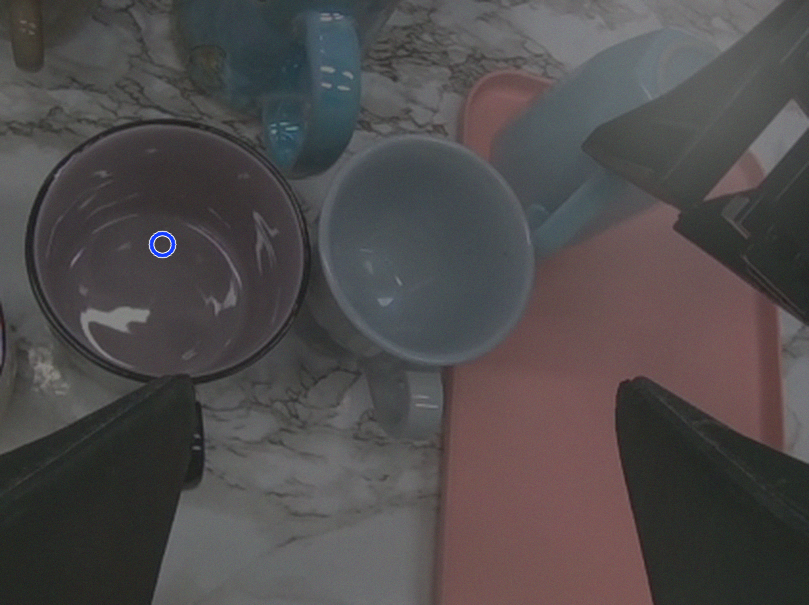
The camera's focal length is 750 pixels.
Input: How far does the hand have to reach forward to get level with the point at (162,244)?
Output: Looks like 14.2 cm.
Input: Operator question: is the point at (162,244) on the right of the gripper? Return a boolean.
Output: False
